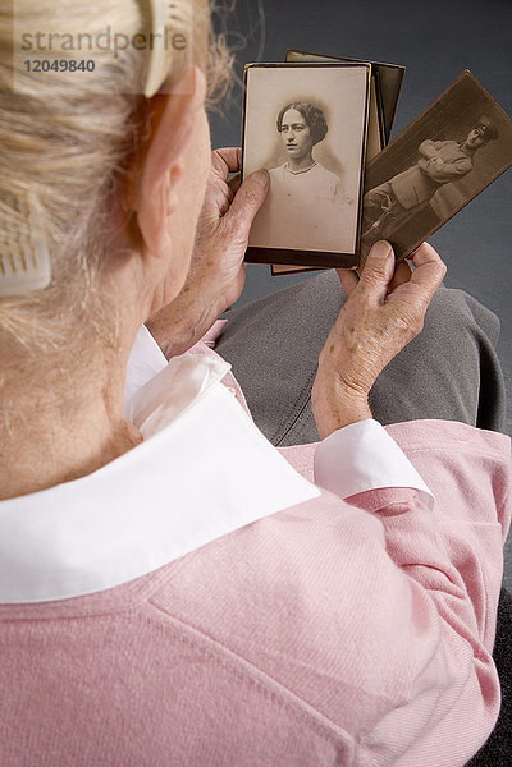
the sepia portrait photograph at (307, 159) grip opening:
96 mm
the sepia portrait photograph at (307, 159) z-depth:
958 mm
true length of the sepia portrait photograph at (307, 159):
160 mm
